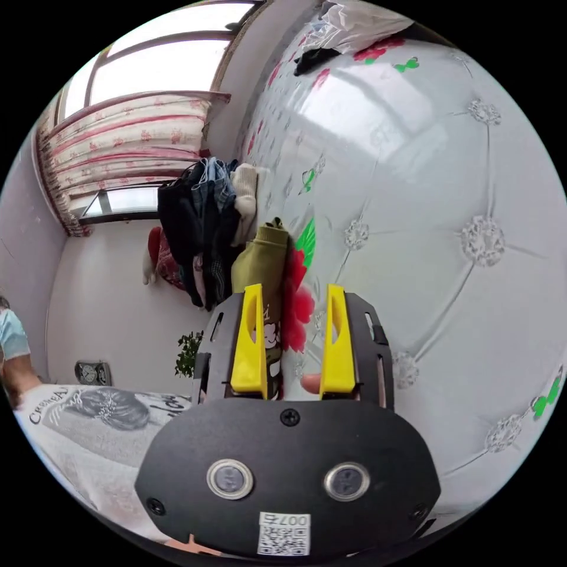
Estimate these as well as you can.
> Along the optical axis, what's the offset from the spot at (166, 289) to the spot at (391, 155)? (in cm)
-184.5
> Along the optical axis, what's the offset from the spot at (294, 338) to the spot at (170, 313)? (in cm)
160.1
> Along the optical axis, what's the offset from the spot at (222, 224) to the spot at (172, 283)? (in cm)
124.4
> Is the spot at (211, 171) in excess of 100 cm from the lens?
Nope.
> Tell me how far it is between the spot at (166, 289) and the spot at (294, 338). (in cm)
233.1
